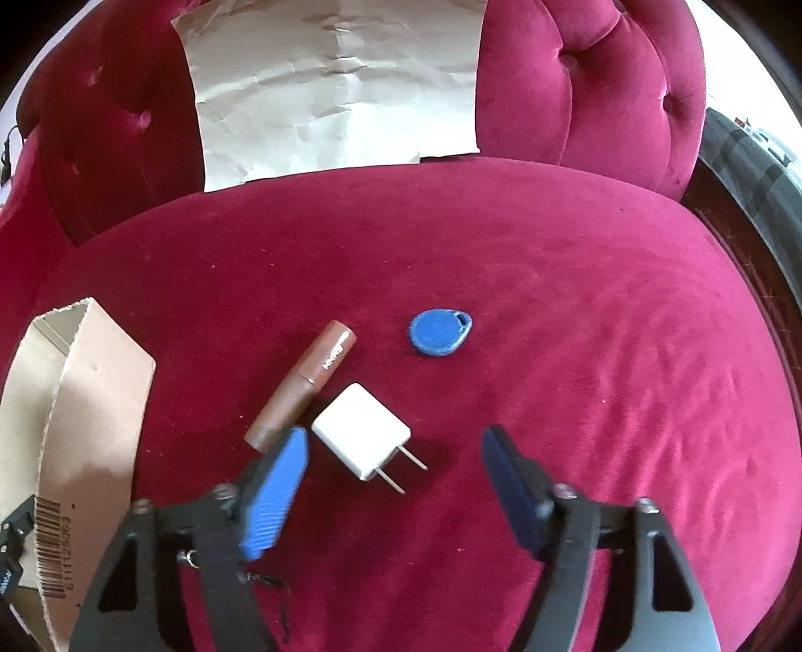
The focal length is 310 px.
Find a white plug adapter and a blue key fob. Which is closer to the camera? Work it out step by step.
White plug adapter: pixel (363, 433), depth: about 11.5 cm
Blue key fob: pixel (438, 331), depth: about 15.8 cm
Depths: 11.5 < 15.8
Closer: white plug adapter
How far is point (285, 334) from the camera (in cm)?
16.7
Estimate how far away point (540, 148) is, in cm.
27.8
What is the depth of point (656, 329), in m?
0.158
